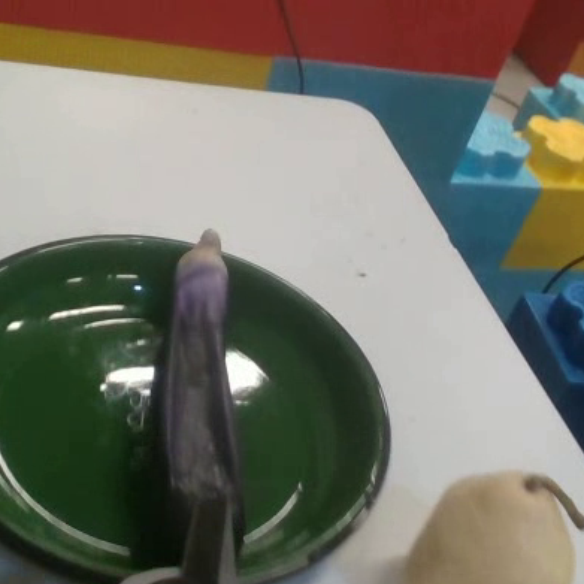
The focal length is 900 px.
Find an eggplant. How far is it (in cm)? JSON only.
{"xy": [197, 432], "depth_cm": 40.8}
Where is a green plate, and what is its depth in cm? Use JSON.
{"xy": [36, 365], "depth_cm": 45.7}
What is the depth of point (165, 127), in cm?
66.3
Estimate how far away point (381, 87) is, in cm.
109.9
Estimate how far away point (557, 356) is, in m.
1.01
